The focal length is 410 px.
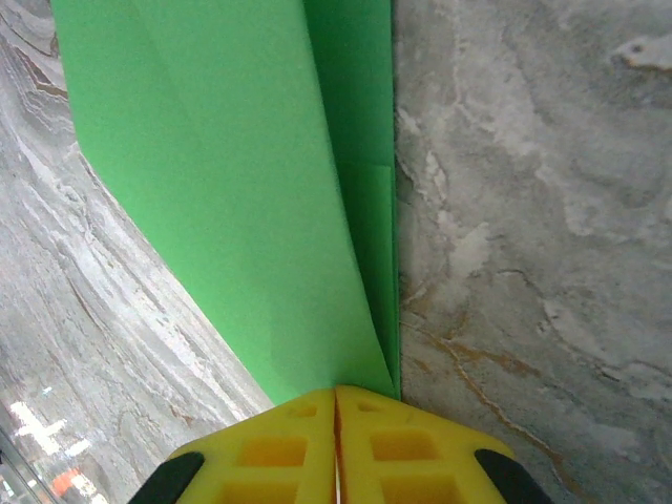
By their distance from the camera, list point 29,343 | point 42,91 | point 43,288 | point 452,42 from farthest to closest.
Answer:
point 29,343
point 43,288
point 42,91
point 452,42

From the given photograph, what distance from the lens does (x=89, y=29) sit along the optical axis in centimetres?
10.7

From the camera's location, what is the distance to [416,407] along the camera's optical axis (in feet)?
0.259

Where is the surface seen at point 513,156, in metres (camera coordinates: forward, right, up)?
(0.060, 0.026, 0.014)

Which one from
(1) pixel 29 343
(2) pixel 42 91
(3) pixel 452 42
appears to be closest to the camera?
(3) pixel 452 42

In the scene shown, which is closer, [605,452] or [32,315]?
[605,452]

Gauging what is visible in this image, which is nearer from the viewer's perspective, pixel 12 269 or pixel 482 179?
pixel 482 179

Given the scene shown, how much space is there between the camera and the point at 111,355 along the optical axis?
0.155 metres

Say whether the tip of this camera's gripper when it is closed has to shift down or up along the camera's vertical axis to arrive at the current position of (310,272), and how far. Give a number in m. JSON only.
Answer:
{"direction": "up", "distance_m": 0.031}

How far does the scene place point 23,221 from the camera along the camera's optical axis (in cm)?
16.6

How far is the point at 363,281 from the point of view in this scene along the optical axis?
0.078 m

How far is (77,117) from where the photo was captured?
4.80 inches

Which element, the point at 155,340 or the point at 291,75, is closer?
the point at 291,75

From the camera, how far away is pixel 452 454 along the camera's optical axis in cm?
6.3

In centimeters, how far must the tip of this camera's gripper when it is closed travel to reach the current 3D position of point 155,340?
7.2

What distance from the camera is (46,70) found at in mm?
125

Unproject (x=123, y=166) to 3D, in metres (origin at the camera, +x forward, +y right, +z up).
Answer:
(0.115, -0.060, 0.024)

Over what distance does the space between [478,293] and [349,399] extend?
3.3 cm

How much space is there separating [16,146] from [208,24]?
11.5cm

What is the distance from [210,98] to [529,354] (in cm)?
8.1

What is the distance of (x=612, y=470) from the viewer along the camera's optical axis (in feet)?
0.212

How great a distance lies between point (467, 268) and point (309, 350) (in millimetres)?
41

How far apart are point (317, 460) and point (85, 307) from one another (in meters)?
0.134

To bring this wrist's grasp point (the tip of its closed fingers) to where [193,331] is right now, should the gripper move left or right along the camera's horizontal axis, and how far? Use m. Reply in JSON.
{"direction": "left", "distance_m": 0.043}

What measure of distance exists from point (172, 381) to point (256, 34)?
109 millimetres

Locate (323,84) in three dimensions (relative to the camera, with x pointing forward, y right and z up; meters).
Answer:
(0.072, -0.002, 0.030)

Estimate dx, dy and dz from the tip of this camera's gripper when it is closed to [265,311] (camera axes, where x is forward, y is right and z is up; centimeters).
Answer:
(0.3, -1.8, 2.2)
